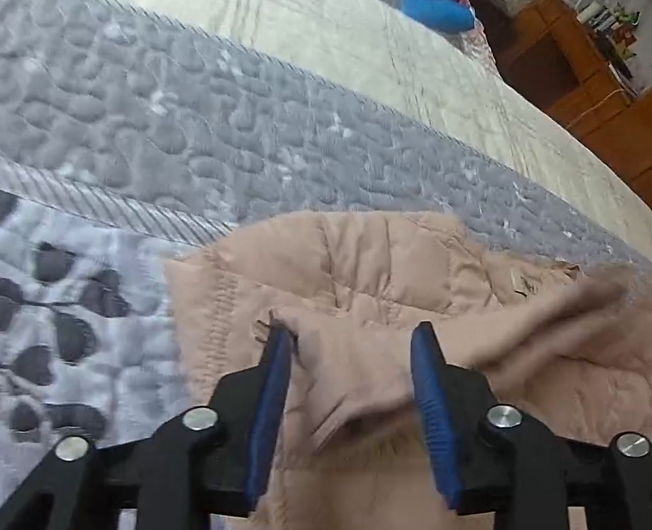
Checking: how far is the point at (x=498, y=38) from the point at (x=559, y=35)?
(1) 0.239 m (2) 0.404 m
2
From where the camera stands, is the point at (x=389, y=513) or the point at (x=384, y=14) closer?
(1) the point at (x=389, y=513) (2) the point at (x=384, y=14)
1
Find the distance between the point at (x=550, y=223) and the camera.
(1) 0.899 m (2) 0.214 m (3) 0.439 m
3
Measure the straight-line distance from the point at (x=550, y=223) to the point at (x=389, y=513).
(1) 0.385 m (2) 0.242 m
1
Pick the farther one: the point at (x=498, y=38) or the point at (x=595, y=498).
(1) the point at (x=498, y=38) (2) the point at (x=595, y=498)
1
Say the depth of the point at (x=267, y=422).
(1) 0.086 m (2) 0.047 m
1
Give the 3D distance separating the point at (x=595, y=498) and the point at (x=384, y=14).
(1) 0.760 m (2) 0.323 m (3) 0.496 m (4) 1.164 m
3
